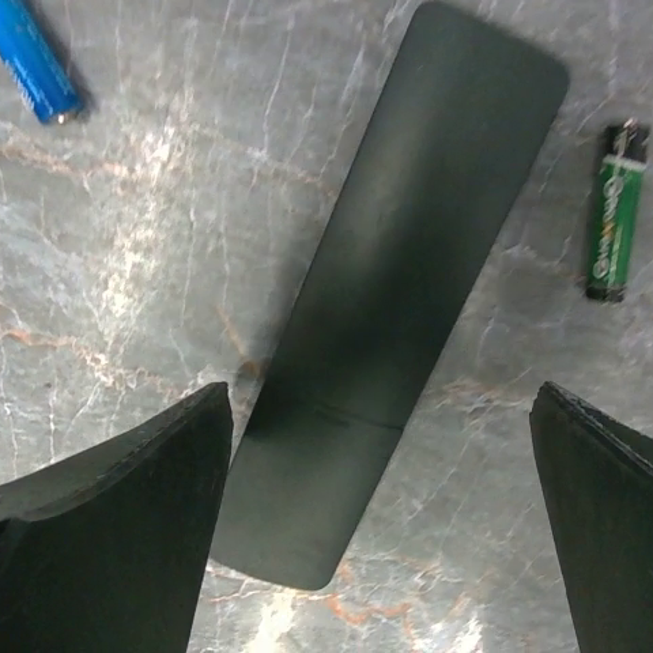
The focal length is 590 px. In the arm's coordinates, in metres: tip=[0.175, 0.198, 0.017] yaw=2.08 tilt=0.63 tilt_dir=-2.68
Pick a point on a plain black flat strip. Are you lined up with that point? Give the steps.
Plain black flat strip: at (399, 286)
Where the gripper would land if lowered straight down: (381, 394)
Offset right in the image ~ 0.004 m
Offset up in the image ~ 0.028 m
Image right, in the arm's axes = (cos(yaw), sin(yaw)) = (cos(2.08), sin(2.08)) = (-0.487, 0.873)
Image up, in the arm's axes = (-sin(yaw), cos(yaw)) = (-0.873, -0.487)
Move = offset right * image right + offset up * image up = 0.004 * (-0.487, 0.873) + 0.028 * (-0.873, -0.487) = (-0.026, -0.010) m
Target = tip + move = (0.175, 0.198) + (-0.026, -0.010) = (0.149, 0.188) m
Distance to move = sqrt((-0.026)**2 + (-0.010)**2) = 0.028 m
Lined up (within 0.02 m)? 0.028 >= 0.02, so no
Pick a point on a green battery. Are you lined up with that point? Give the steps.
Green battery: at (612, 210)
Where the gripper would land if lowered straight down: (381, 394)
Offset right in the image ~ 0.056 m
Offset up in the image ~ 0.045 m
Image right, in the arm's axes = (cos(yaw), sin(yaw)) = (cos(2.08), sin(2.08)) = (-0.487, 0.873)
Image up, in the arm's axes = (-sin(yaw), cos(yaw)) = (-0.873, -0.487)
Move = offset right * image right + offset up * image up = 0.056 * (-0.487, 0.873) + 0.045 * (-0.873, -0.487) = (-0.067, 0.027) m
Target = tip + move = (0.175, 0.198) + (-0.067, 0.027) = (0.108, 0.225) m
Distance to move = sqrt((-0.067)**2 + 0.027**2) = 0.072 m
Lined up (within 0.02 m)? 0.072 >= 0.02, so no
